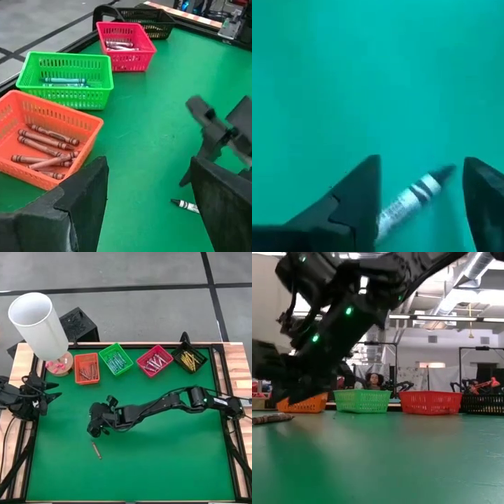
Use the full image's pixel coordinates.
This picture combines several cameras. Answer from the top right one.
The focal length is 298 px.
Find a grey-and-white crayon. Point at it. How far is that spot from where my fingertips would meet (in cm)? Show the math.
Where the fingertips would meet: pixel (419, 170), depth ≈ 10.9 cm
Grey-and-white crayon: pixel (412, 200), depth ≈ 12.1 cm
Forward = object depth - fingertip depth = 12.1 - 10.9 = 1.2 cm
Right of the fingertips ≈ -0.1 cm
Down from the fingertips ≈ 1.4 cm
Total distance = √(forward² + right² + down²) = √(1.2² + (-0.1)² + 1.4²) = 1.8 cm
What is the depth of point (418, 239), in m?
0.119
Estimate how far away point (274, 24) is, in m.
0.180
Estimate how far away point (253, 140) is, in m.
0.140
